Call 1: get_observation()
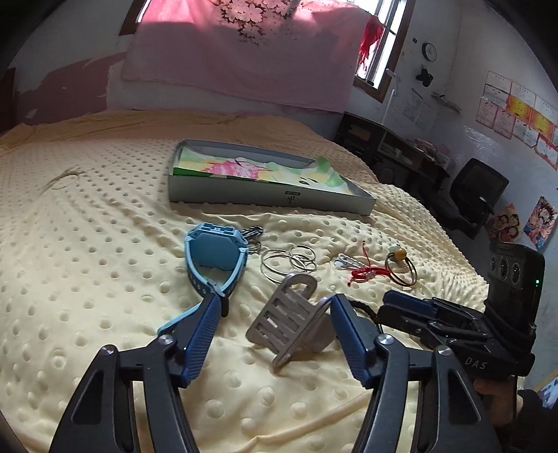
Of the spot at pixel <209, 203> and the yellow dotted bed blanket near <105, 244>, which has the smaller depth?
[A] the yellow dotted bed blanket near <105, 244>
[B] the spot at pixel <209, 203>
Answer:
A
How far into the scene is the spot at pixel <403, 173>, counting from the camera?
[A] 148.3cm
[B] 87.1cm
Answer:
A
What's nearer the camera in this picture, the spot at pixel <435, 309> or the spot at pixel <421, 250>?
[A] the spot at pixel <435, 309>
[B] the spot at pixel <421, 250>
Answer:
A
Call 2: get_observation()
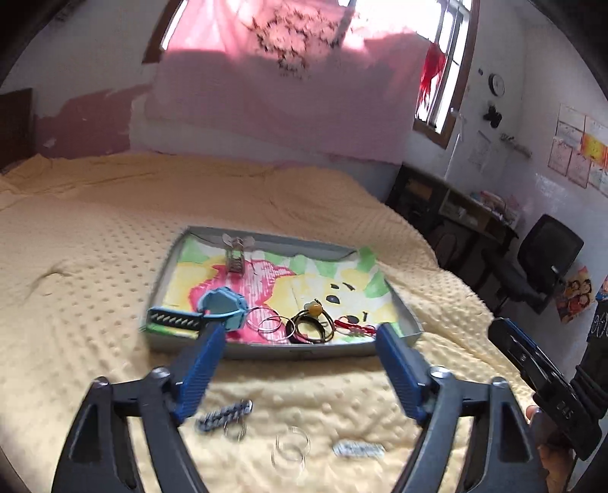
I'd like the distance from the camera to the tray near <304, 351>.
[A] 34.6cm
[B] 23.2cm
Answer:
B
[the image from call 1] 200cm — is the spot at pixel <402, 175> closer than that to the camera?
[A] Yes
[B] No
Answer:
A
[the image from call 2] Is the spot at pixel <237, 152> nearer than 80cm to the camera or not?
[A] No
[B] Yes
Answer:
A
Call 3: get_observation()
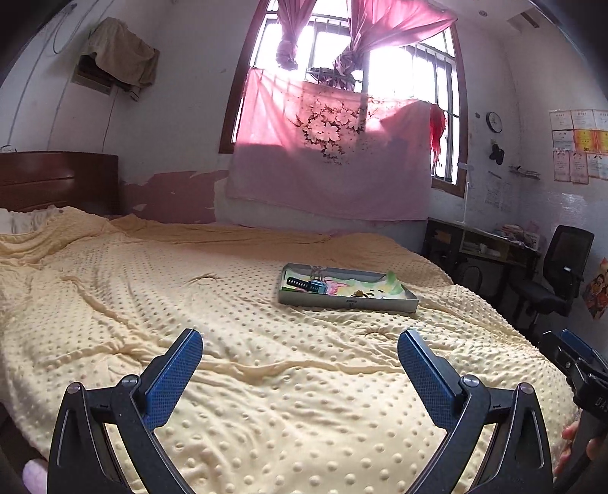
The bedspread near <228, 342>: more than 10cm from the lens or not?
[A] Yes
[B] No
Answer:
A
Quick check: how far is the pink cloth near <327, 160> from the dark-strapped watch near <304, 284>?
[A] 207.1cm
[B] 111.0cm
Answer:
B
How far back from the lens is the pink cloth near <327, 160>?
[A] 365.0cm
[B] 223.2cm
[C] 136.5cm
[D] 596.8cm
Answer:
C
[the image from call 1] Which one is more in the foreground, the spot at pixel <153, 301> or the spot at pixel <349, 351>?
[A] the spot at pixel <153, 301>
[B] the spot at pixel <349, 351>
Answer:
B
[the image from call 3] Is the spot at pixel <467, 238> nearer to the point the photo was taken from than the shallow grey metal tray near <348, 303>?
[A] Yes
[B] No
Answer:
B
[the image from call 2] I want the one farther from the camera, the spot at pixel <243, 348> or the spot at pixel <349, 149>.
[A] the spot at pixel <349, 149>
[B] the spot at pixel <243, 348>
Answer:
A
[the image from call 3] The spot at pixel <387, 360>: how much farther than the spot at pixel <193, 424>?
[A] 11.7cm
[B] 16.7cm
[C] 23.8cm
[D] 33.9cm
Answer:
B
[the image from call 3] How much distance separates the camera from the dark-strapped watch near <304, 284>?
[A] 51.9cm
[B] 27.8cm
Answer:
A
